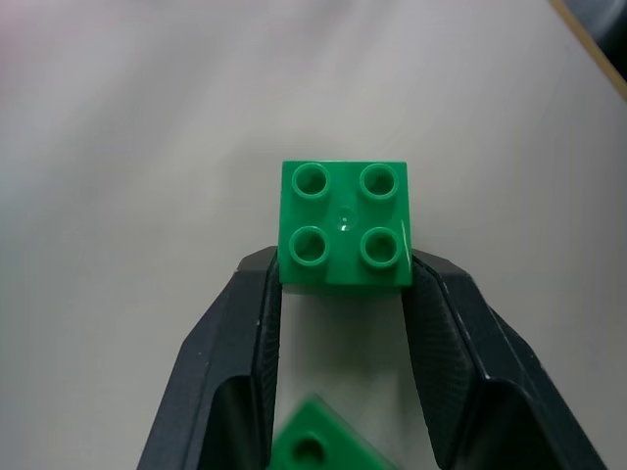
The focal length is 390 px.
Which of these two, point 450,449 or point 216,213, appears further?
point 216,213

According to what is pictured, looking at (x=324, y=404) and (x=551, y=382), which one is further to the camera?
(x=324, y=404)

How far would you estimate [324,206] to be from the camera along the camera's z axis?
90mm

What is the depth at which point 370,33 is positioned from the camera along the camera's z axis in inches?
5.26

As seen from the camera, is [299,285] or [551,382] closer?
[551,382]

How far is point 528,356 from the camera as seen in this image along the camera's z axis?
0.207 ft

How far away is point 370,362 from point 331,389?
0.012 meters

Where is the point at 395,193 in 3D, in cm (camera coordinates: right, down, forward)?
(1.8, -1.0, 8.7)

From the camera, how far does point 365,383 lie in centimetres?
9.3

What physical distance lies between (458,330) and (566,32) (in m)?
0.121

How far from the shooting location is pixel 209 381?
6.0 centimetres

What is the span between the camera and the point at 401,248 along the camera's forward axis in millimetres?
84

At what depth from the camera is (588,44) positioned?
0.125m

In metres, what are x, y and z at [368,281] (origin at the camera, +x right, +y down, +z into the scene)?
(0.012, 0.010, 0.085)

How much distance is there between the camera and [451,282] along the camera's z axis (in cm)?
7.7

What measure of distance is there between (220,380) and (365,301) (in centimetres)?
4.5

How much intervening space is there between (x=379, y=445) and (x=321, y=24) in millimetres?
135

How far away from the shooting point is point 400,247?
84 mm

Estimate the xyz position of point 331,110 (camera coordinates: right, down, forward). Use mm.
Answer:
(6, -39, 120)

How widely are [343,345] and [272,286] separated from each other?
0.027m
